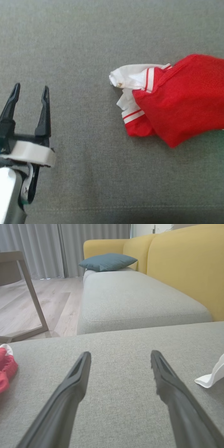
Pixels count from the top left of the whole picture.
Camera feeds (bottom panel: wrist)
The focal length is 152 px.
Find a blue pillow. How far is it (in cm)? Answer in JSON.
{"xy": [107, 261], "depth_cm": 153.8}
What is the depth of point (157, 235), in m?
1.306
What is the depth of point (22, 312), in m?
1.597
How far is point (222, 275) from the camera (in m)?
0.615
